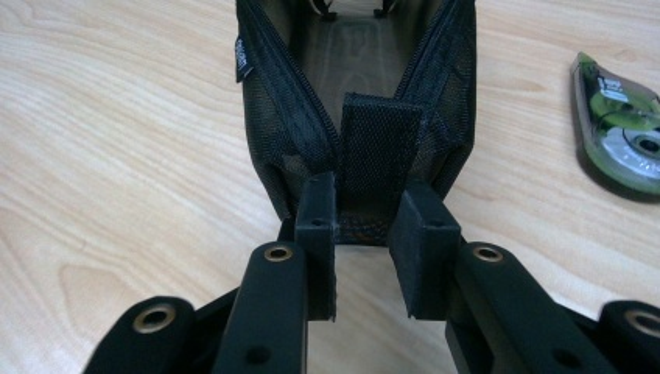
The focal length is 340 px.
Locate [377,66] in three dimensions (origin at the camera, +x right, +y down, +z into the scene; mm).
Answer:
(31, -78, 220)

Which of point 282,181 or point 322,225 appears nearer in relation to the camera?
point 322,225

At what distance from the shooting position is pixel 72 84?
0.740ft

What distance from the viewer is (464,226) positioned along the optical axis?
0.151 metres

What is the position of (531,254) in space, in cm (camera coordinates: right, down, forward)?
(8.5, 2.9, 14.2)

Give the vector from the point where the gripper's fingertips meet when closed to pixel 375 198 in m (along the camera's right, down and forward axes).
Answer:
(0.003, -0.003, -0.023)

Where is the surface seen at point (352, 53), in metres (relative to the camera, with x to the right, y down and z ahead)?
(0.016, -0.090, 0.230)

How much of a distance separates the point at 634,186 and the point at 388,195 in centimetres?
13.4

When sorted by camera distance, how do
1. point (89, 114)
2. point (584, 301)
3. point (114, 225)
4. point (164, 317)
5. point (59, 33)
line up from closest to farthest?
point (164, 317) → point (584, 301) → point (114, 225) → point (89, 114) → point (59, 33)

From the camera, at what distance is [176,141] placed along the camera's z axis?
19.0cm

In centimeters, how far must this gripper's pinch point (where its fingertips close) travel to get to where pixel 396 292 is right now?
4.6

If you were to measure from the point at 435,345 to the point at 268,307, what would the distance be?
0.090 m

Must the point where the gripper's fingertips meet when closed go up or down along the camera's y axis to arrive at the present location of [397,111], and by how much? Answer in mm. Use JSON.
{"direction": "up", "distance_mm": 23}

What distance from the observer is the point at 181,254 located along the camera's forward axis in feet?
0.489

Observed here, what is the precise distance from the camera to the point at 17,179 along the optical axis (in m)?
0.178

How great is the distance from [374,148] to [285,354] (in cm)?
4.9

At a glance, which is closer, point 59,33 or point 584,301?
point 584,301

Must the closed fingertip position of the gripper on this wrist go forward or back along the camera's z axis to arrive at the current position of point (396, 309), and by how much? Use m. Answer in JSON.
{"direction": "forward", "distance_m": 0.019}

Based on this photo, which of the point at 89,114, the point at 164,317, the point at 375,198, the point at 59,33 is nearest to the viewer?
the point at 164,317

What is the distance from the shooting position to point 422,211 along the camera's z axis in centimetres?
7.9

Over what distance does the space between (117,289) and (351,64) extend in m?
0.180

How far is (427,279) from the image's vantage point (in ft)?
0.252

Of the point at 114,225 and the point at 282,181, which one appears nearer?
the point at 282,181

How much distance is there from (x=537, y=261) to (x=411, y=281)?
9.0 centimetres

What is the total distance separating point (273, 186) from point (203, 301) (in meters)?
0.069

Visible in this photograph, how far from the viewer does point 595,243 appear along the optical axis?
0.469ft

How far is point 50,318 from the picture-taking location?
13.5 centimetres
